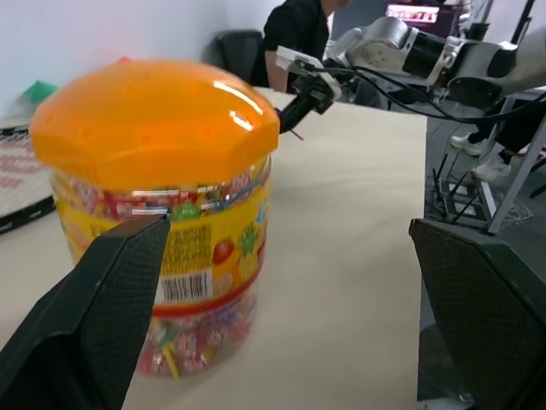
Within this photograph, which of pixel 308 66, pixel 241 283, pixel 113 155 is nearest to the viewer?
pixel 113 155

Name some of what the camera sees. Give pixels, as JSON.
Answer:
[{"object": "jar", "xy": [159, 209]}]

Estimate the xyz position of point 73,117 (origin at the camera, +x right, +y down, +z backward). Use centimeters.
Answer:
(-9.2, -4.1, -16.3)

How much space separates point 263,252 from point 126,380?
0.562 feet

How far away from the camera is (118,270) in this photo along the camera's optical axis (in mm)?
67

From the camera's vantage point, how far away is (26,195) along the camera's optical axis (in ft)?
1.448

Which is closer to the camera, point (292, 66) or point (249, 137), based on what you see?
point (249, 137)

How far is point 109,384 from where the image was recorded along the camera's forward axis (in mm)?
64

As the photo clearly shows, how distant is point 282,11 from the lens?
3.695 ft

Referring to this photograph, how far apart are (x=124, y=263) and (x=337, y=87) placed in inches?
17.80

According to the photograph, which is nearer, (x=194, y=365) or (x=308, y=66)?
(x=194, y=365)

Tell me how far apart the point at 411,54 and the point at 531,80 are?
134 mm

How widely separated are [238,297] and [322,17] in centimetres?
120.4

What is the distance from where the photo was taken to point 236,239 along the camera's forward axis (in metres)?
0.198

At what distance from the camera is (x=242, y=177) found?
0.182 meters

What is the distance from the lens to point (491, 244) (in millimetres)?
75

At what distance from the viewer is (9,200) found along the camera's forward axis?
1.407ft

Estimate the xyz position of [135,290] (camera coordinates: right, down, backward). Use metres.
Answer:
(-0.029, 0.018, -0.074)
